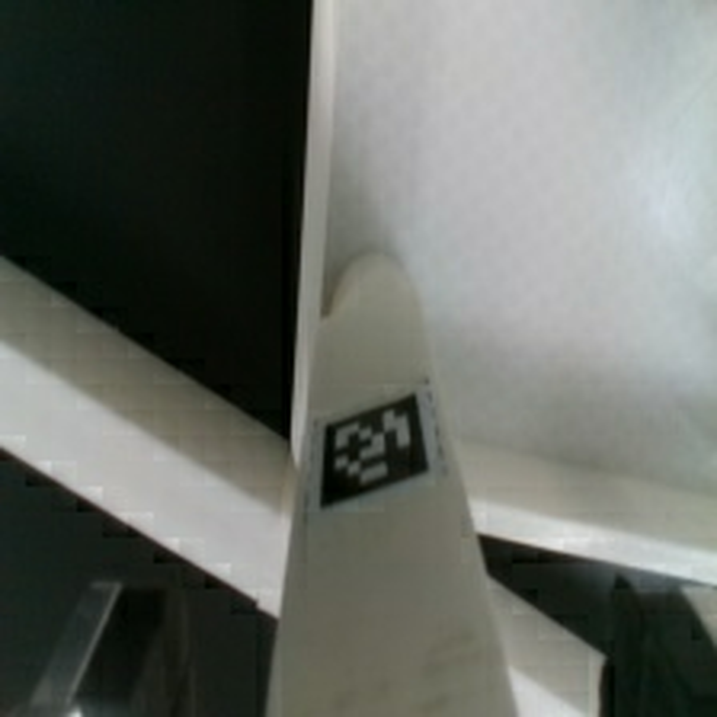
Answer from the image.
<question>I want the one farther from the camera, the point at (404, 187) or the point at (30, 603).</question>
<answer>The point at (30, 603)</answer>
<question>the depth at the point at (65, 404)? A rough figure will do.</question>
<answer>16 cm</answer>
<question>how far between the point at (65, 404) and the point at (686, 88)
A rough figure will do.</question>
<answer>21 cm</answer>
<question>What's the distance to the point at (100, 78) from the camera position? A rough figure will do.</question>
<answer>16 cm</answer>
<question>In this picture, how far from the camera is the point at (689, 49)? A rough figure will do.</question>
<answer>16 cm</answer>
<question>The point at (292, 302) closer than 30 cm to the lens? Reply YES or NO.</question>
<answer>YES</answer>
